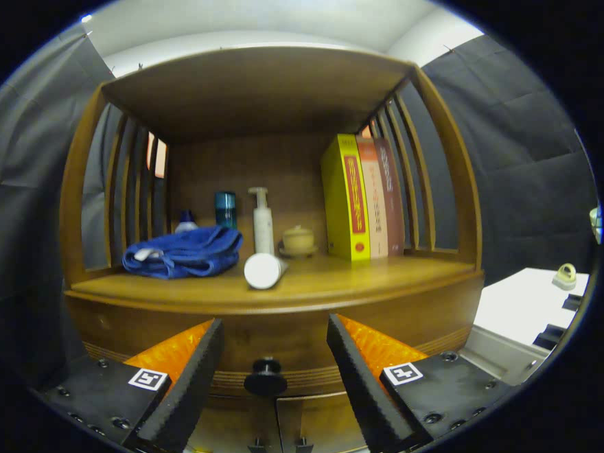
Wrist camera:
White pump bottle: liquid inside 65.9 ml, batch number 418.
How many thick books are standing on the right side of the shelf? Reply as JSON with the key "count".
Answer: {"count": 3}
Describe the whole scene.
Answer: A wooden shelf with slatted sides holds a crumpled blue cloth, a few bottles, a small lidded pot, a white cylindrical item and some thick upright books. Two dark gripper fingers with orange parts and square black-and-white markers reach in from the bottom of the view. Dark sheets hang on both sides, and part of a white surface shows at the right.
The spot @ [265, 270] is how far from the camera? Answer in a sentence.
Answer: The camera sees the spot @ [265, 270] at a depth of 9.6 inches.
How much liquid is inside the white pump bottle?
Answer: 65.9 ml
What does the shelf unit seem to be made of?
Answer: It seems to be made of brown wood.
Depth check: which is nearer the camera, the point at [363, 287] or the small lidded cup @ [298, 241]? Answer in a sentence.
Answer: In the comparison between the point at [363, 287] and the small lidded cup @ [298, 241], the closer to the camera is the point at [363, 287].
